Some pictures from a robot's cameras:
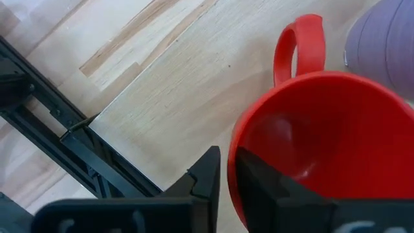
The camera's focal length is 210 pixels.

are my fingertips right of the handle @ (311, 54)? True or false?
False.
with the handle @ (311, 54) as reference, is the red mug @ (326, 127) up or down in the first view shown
Down.
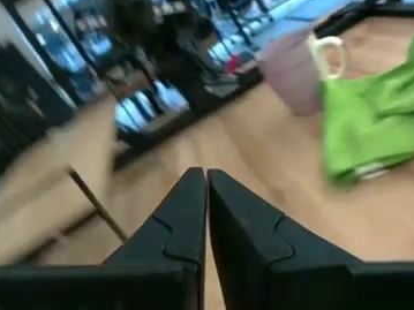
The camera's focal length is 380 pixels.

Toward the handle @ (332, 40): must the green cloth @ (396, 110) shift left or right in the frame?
Left.
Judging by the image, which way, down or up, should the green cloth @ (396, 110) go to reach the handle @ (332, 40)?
Up.
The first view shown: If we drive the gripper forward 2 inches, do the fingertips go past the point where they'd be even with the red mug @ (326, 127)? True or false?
True.
